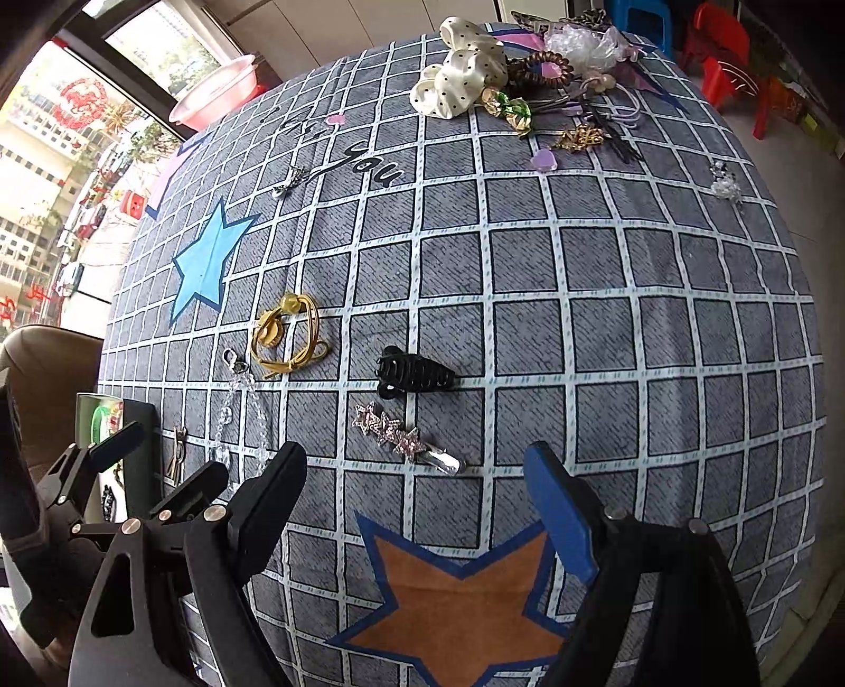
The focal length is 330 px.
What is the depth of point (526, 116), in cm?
16.1
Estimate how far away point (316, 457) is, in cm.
17.2
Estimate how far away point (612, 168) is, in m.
0.152
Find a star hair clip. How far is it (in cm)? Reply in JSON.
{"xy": [371, 418], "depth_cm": 16.2}
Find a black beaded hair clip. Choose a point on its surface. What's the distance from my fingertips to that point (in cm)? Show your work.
Where the fingertips would meet: at (416, 451), depth ≈ 12.9 cm
Black beaded hair clip: at (400, 373), depth ≈ 14.4 cm
Ahead = object depth − fingertip depth = 14.4 − 12.9 = 1.5 cm
Right of the fingertips ≈ -0.7 cm
Down from the fingertips ≈ -3.1 cm
Total distance = √(ahead² + right² + down²) = √(1.5² + (-0.7)² + (-3.1)²) = 3.5 cm
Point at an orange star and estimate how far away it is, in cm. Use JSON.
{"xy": [456, 621], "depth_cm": 13.2}
